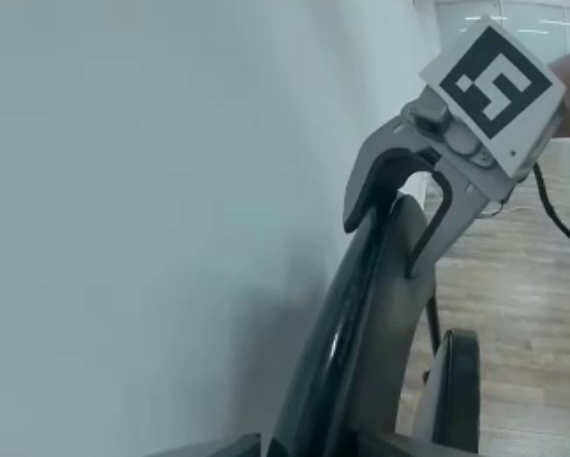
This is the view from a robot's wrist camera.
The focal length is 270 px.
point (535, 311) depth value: 0.961 m.
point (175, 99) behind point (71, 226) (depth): 0.062 m.
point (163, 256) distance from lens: 0.166 m.
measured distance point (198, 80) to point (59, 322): 0.188 m.
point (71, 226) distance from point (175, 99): 0.111 m.
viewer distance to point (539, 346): 0.796 m.
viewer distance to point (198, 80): 0.201 m.
